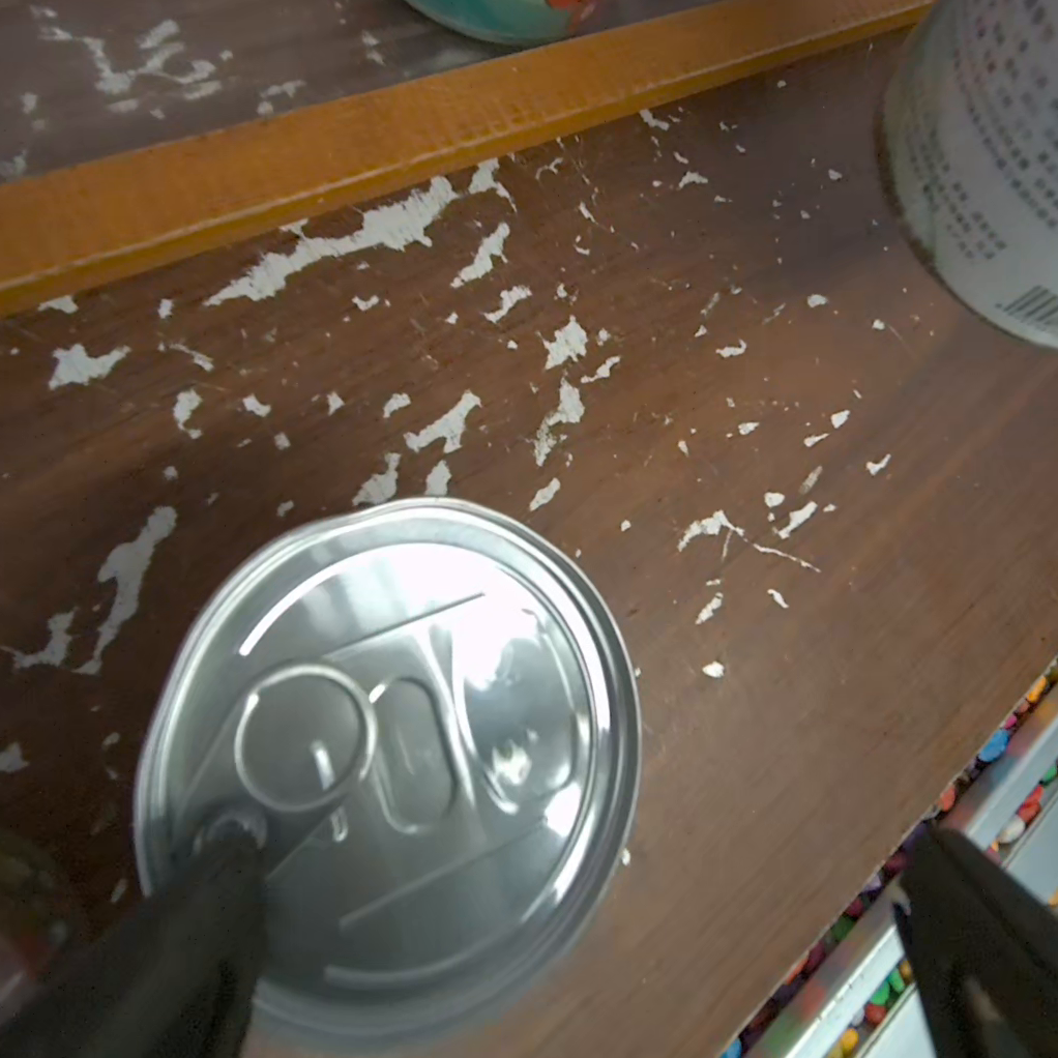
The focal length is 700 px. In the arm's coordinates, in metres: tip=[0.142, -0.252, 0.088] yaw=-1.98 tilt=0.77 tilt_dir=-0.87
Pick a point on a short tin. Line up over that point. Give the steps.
Short tin: at (391, 773)
Going straight down, the gripper lands at: (535, 834)
Gap right in the picture ≈ -0.023 m
Gap up in the picture ≈ 0.010 m
Picture right, in the arm's axes = (cos(yaw), sin(yaw)) = (cos(-1.98), sin(-1.98)) = (-0.398, -0.917)
Picture up, in the arm's axes = (-sin(yaw), cos(yaw)) = (0.917, -0.398)
Move = gap right · picture right + gap up · picture up = -0.023 · (-0.398, -0.917) + 0.010 · (0.917, -0.398) = (0.018, 0.017) m
Target = tip + move = (0.142, -0.252) + (0.018, 0.017) = (0.160, -0.235) m
Distance to move = √(0.018² + 0.017²) = 0.025 m
Lined up before the move (within 0.02 m)? 0.025 ≥ 0.02, so no
